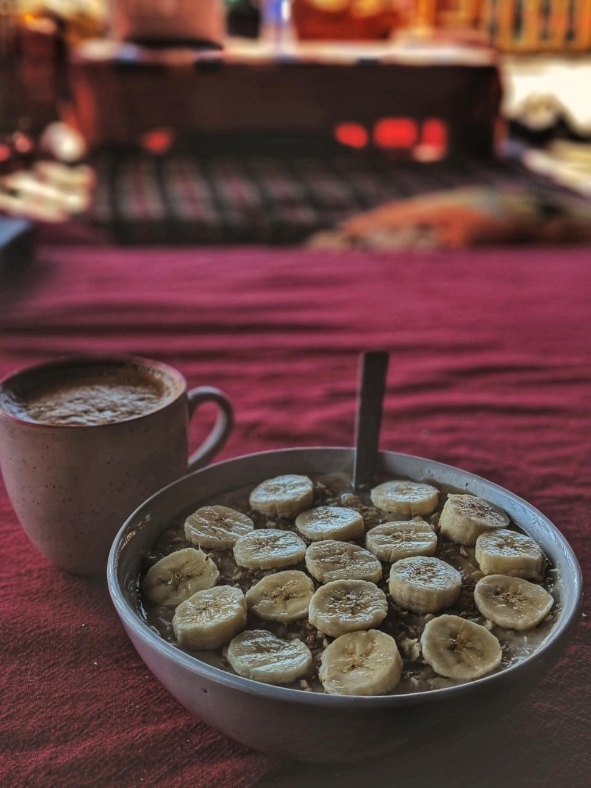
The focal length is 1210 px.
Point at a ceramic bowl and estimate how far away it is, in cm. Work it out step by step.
Location: (328, 712)
Edge pixels: (115, 606), (560, 653)
Apparent span = √((560 − 115)² + (653 − 606)²) = 447 px
Real span ≈ 16.0 cm
Depth = focal length × real span ÷ apparent span = 1210 × 16.0 ÷ 447 = 43.3 cm
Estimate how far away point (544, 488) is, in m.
0.677
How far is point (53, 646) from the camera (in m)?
0.529
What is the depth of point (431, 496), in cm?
54.0
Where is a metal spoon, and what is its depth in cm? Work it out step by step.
Location: (369, 415)
Edge pixels: (362, 487), (375, 351)
Apparent span = √((375 − 362)² + (487 − 351)²) = 137 px
Real span ≈ 6.5 cm
Depth = focal length × real span ÷ apparent span = 1210 × 6.5 ÷ 137 = 57.4 cm
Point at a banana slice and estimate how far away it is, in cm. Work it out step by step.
Location: (269, 657)
Edge pixels: (228, 650), (311, 664)
Apparent span = √((311 − 228)² + (664 − 650)²) = 84 px
Real span ≈ 3.2 cm
Depth = focal length × real span ÷ apparent span = 1210 × 3.2 ÷ 84 = 46.1 cm
